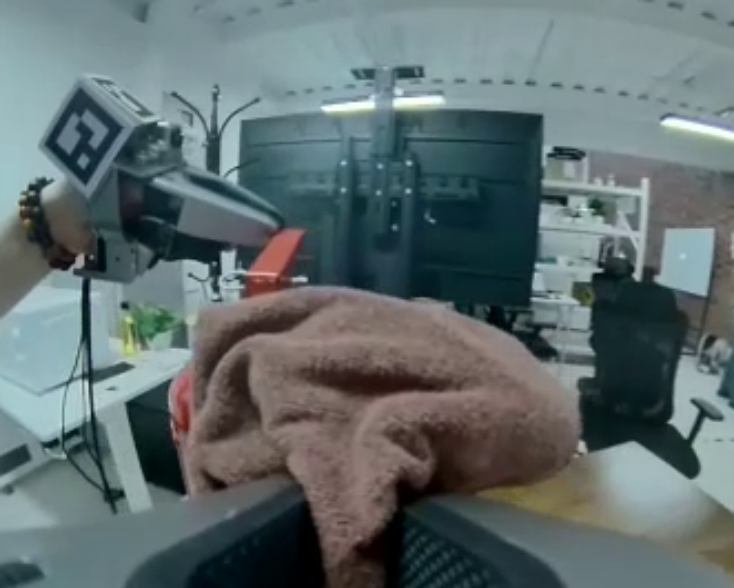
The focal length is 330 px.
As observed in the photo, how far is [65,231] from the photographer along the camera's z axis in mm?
221

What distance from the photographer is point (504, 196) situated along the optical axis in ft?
3.640

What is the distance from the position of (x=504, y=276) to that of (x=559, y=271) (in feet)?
8.601

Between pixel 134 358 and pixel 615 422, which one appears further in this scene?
pixel 615 422

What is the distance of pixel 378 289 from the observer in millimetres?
1217

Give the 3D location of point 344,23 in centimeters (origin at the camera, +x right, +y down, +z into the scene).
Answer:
(-14.9, -203.5, 212.2)

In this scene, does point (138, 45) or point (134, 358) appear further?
point (138, 45)

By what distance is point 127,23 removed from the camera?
1613mm

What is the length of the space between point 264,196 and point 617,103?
13.247 ft

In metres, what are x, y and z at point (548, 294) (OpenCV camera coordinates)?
(1.828, -0.006, 3.147)

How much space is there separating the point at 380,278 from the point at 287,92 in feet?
12.041

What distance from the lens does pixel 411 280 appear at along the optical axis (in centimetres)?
111.1

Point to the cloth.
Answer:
[380, 382]

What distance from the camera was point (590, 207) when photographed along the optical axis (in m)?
3.206

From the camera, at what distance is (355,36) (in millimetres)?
2531

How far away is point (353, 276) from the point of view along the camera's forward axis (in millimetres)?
1233

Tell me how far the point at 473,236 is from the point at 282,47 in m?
2.851

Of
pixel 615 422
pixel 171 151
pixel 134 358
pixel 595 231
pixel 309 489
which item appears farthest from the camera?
pixel 595 231
